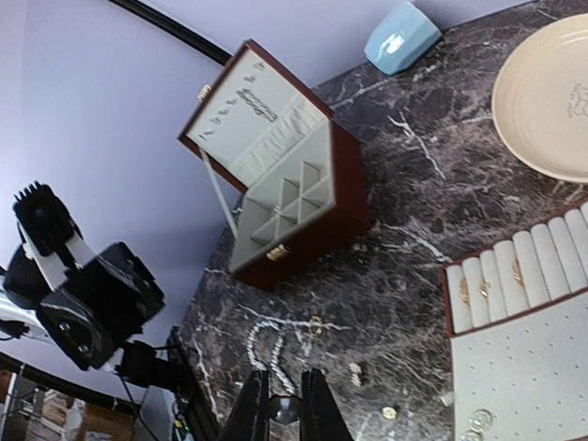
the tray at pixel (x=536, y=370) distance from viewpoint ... 146 mm
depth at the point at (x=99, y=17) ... 636 mm
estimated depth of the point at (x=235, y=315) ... 548 mm
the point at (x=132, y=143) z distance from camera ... 720 mm
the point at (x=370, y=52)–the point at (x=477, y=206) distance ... 302 mm
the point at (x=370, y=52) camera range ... 435 mm
